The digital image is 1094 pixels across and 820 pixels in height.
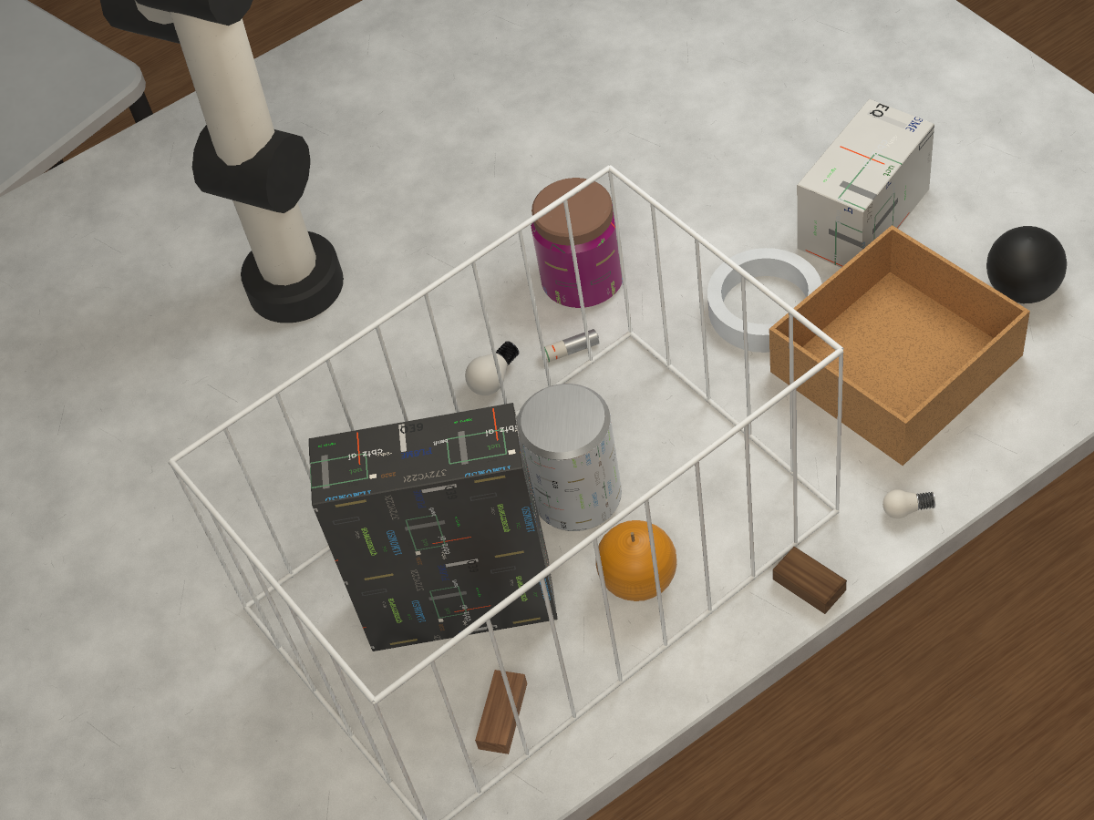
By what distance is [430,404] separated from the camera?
1500 mm

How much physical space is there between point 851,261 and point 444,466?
45.7 centimetres

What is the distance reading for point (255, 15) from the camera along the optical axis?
3157 mm

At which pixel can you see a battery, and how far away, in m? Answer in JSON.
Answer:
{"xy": [570, 345], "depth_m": 1.505}

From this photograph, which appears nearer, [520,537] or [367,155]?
[520,537]

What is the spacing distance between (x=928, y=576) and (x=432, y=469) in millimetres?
1249

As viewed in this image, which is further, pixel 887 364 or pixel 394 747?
pixel 887 364

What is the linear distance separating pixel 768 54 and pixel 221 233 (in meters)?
0.573

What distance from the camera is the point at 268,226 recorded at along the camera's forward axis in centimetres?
149.8

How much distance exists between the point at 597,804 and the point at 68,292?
735 mm

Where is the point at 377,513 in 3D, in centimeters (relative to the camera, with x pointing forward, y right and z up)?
(120.8, -11.9, -7.3)

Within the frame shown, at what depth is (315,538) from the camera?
1.430 m

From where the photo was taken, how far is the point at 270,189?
4.725 ft

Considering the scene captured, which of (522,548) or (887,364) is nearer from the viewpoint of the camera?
(522,548)

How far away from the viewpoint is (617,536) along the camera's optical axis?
52.27 inches

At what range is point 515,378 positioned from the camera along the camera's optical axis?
1.507 m

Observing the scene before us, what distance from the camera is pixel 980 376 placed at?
1.413 m

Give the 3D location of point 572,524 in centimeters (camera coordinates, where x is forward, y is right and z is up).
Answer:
(139.0, 2.0, -9.3)

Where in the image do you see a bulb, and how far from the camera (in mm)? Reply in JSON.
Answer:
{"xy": [906, 503], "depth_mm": 1357}
